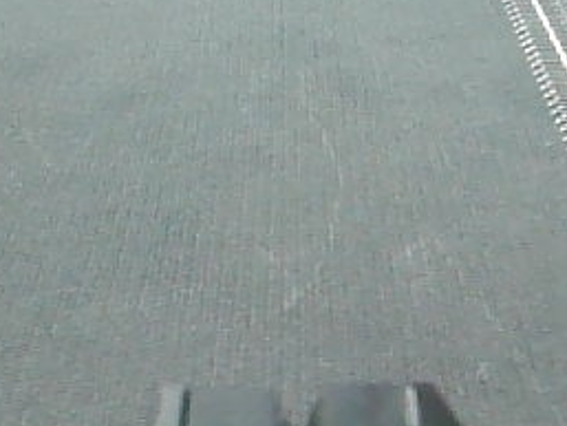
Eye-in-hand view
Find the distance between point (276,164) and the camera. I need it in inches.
15.5 inches
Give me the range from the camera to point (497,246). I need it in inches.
13.6 inches
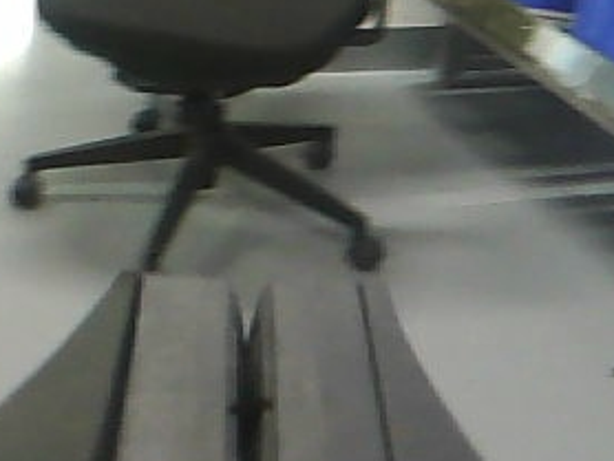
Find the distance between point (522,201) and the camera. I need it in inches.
86.2 inches
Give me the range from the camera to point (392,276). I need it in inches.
73.7 inches
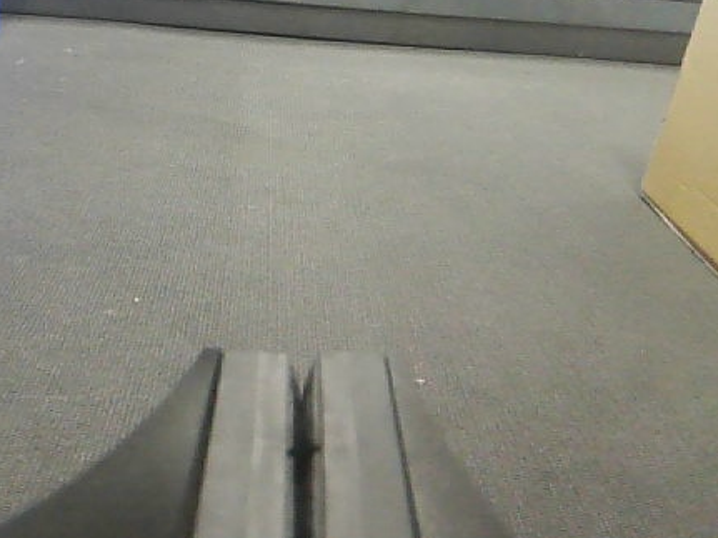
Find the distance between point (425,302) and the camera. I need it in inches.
17.2 inches
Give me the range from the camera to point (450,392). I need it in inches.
14.4 inches
